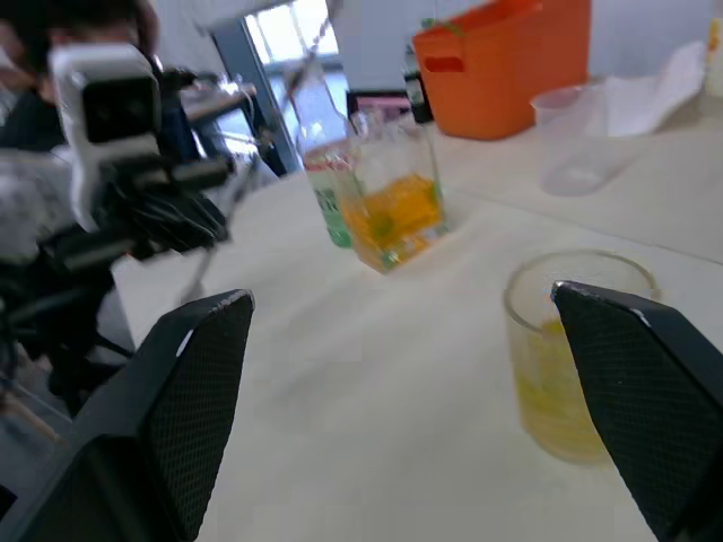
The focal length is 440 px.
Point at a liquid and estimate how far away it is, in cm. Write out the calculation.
Position in the image: (398, 220)
Edge pixels: (354, 239), (441, 206)
Size in the image = √((441 − 354)² + (239 − 206)²) = 93 px
True size ≈ 9.3 cm
Depth = focal length × true size ÷ size in the image = 440 × 9.3 ÷ 93 = 44.0 cm
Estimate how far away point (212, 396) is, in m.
0.076
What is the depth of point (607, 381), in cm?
8.2
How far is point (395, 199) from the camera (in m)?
0.414
